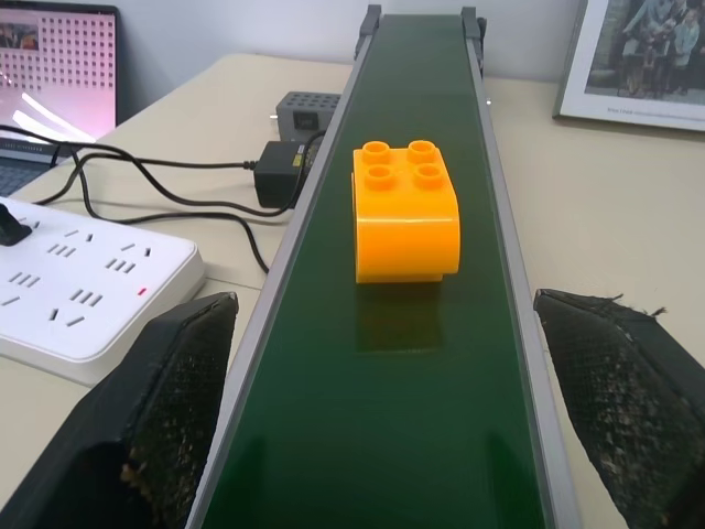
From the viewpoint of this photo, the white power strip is 25 cm away.
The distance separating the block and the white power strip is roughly 20 cm.
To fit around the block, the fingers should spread 3 cm.
